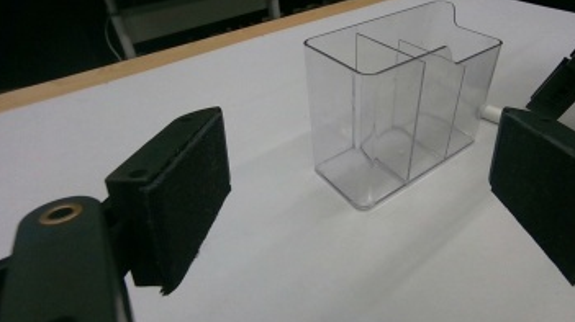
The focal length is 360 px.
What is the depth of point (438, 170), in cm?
27.0
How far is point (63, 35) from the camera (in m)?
1.479
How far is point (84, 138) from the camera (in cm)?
31.7
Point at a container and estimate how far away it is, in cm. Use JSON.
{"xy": [400, 67], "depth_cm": 19.0}
